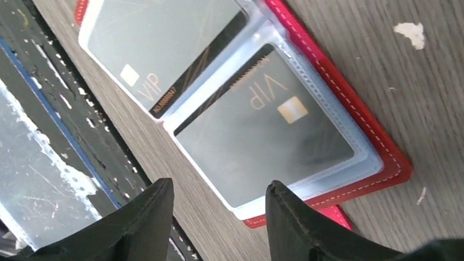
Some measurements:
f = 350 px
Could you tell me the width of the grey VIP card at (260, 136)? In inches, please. About 2.1 inches
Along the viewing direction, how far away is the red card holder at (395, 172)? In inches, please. About 5.2 inches
